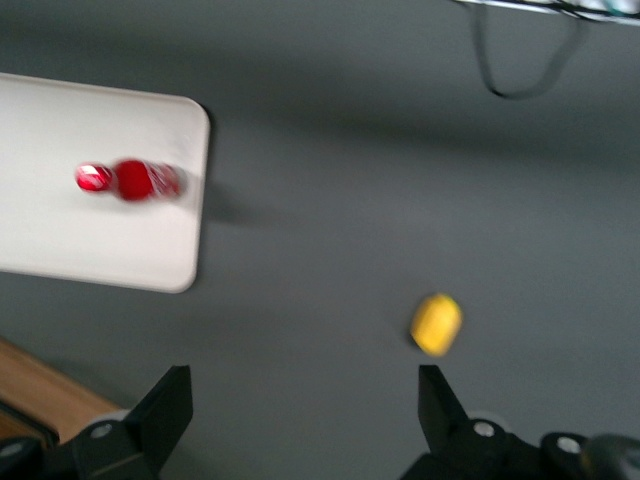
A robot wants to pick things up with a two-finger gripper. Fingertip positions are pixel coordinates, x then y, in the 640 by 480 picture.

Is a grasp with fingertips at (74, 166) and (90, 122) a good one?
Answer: No

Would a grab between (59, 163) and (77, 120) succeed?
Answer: No

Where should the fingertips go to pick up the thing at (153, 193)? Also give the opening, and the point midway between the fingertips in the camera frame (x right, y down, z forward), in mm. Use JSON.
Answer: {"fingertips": [[88, 197], [106, 154]], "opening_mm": 49, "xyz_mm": [-240, -68, 403]}

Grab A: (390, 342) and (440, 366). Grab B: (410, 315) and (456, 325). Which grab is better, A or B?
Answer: B

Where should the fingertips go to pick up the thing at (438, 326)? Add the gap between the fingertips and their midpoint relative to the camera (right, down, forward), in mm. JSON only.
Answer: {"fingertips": [[406, 333], [460, 310]], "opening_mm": 81, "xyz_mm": [153, 114, 539]}

